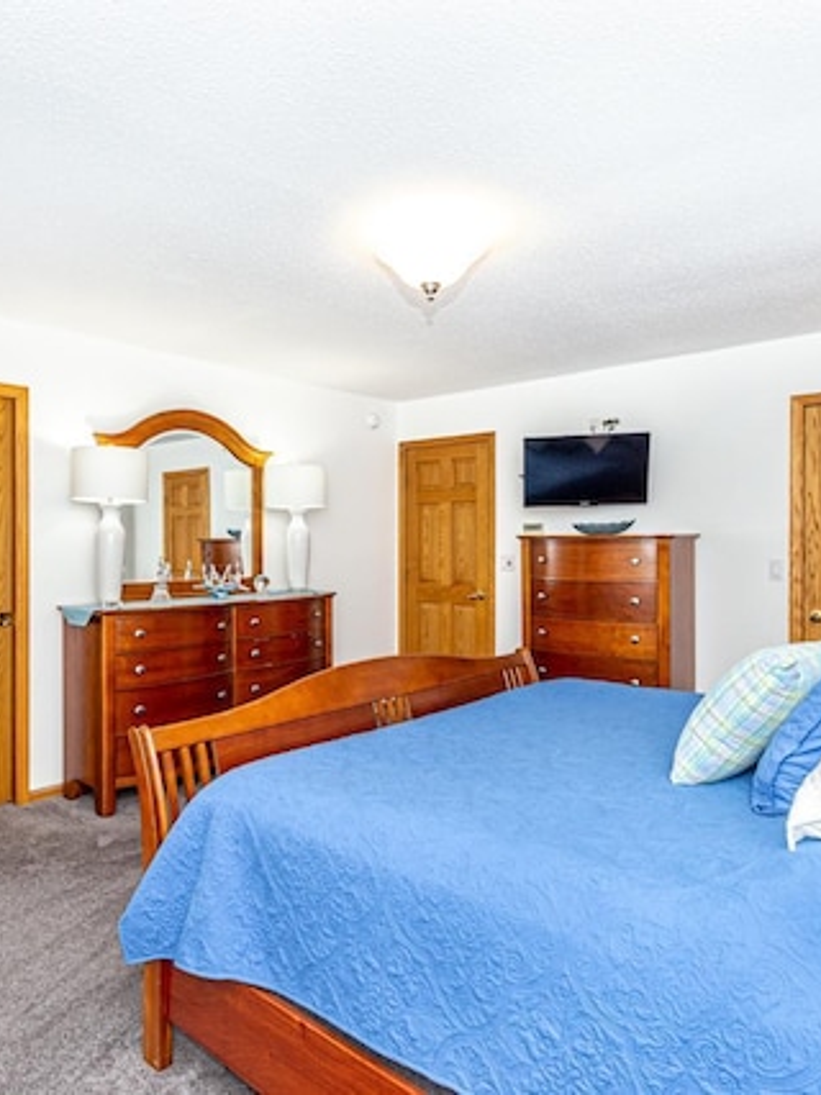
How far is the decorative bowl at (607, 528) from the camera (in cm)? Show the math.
Endpoints: (573, 528), (633, 524)
Physical span ≈ 35.3 cm
Apparent span = √((633 - 573)² + (528 - 524)²) = 60 px
Focal length ≈ 810 px
Depth = focal length × physical span / apparent span = 810 × 35.3 / 60 = 476.5 cm
